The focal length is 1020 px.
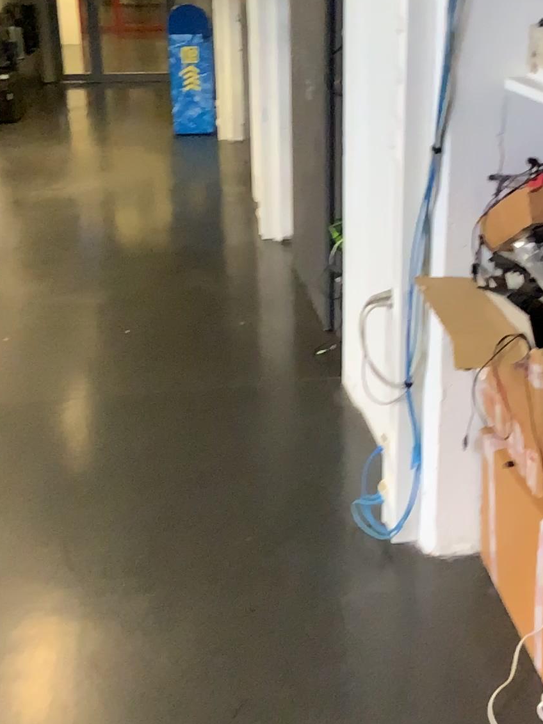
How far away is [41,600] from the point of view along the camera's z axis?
2.62m

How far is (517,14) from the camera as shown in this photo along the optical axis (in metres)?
2.22

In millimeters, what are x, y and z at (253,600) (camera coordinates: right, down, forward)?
(-45, 599, 2602)

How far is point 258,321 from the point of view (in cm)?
451

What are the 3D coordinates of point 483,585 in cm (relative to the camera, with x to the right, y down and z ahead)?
(55, 58, 263)

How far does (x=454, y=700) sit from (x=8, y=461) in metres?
1.72

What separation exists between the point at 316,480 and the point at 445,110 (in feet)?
4.17

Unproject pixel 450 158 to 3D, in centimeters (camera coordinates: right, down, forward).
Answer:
(42, -48, 237)

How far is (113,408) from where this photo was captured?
3.70 m

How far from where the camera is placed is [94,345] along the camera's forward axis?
14.0ft

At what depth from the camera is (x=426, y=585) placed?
2638mm

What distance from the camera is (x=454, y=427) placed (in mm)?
2616

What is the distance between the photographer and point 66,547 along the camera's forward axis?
9.35ft

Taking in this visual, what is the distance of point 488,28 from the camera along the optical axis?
7.34 feet
